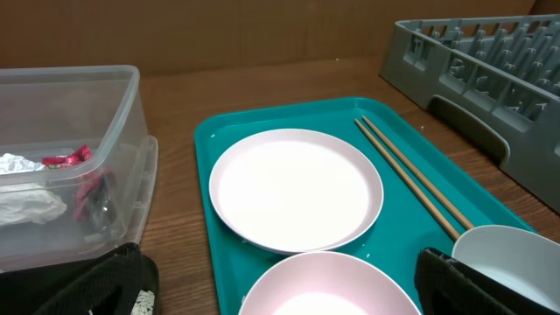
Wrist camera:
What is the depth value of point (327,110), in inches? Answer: 18.0
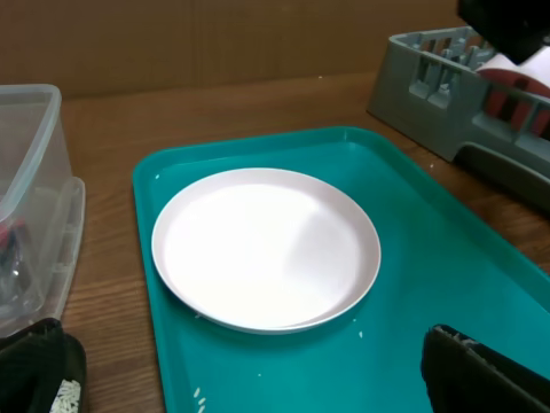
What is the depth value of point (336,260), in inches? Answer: 12.3
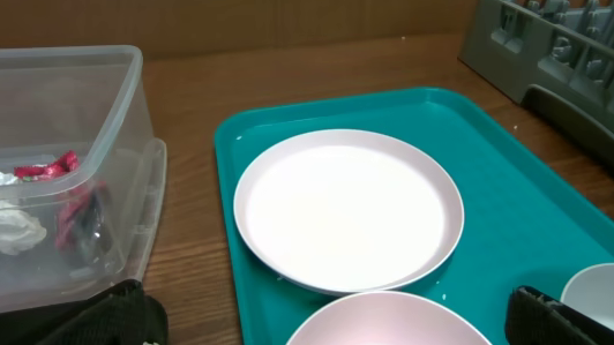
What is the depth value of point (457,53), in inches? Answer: 23.5
